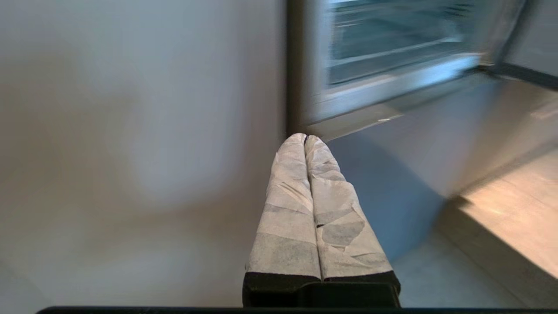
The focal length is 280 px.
Q1. How far does the camera sit from the spot at pixel (51, 80)? No need to be exact. Tell me briefly.
A1. Depth: 32 centimeters.

Q2. If I'm looking through this camera, how far away is the spot at pixel (263, 130)? No need to be exact. Tell me briefly.
A2. About 53 centimeters from the camera.

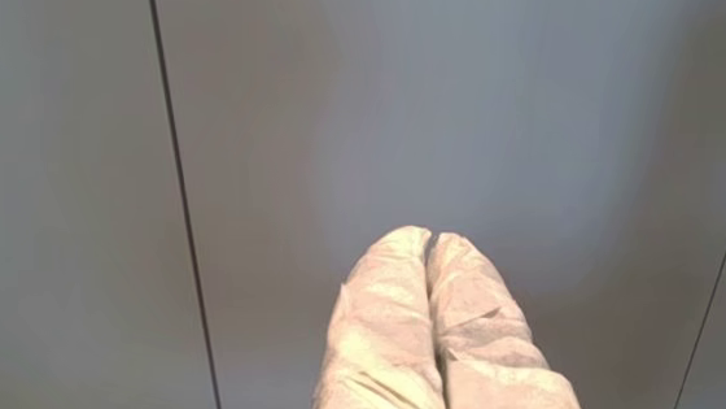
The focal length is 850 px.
Q3. How far does the camera sit from the spot at pixel (673, 390)? No need to be exact. Tell me briefly.
A3. Depth: 83 centimeters.

Q4. If I'm looking through this camera, how far away is the spot at pixel (29, 175)? No need to be exact. Tell me briefly.
A4. About 74 centimeters from the camera.

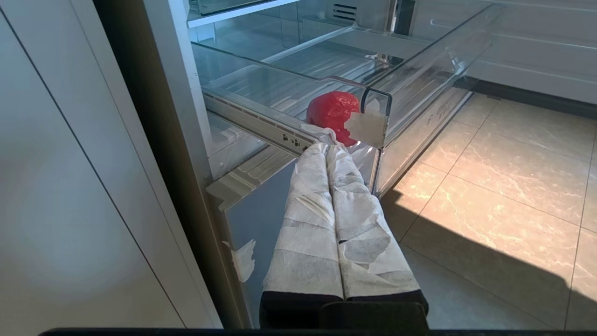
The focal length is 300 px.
Q5. How far does the camera sit from the spot at pixel (227, 121)? No need to be exact. Tell me briefly.
A5. Depth: 46 centimeters.

Q6. If I'm looking through this camera, how far away is the spot at pixel (475, 148)? No need to be exact. Tell me briefly.
A6. About 191 centimeters from the camera.

